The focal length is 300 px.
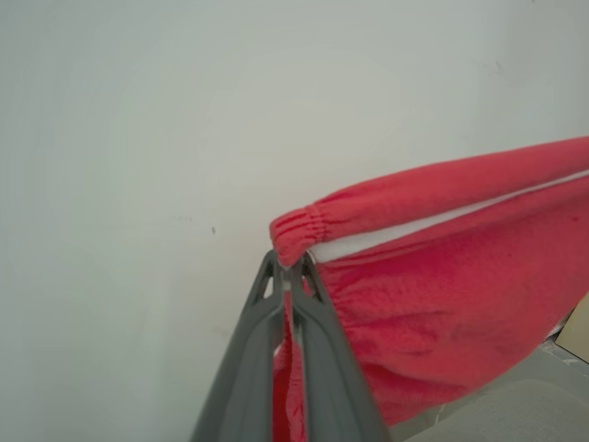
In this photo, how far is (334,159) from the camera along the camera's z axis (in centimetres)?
35.1

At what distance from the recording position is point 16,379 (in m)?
0.308

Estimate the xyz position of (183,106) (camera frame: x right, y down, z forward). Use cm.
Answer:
(-10.3, -10.6, 27.4)

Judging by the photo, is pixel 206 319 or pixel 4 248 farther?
pixel 206 319

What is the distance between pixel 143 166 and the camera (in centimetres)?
27.9

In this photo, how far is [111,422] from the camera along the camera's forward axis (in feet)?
1.221

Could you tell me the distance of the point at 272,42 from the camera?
0.283 metres

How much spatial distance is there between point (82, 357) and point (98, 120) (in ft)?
0.854

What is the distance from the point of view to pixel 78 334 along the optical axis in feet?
1.031

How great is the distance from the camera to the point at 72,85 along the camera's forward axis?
9.28 inches

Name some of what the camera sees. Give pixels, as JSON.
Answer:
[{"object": "garment", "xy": [438, 295]}]

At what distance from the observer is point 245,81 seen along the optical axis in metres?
0.286

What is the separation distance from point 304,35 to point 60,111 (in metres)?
0.231

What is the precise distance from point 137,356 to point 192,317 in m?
0.079

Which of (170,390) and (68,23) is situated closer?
(68,23)

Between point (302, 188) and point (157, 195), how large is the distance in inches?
6.10

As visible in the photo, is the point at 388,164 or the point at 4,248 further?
the point at 388,164

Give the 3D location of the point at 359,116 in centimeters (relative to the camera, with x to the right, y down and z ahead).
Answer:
(7.2, -11.7, 34.4)
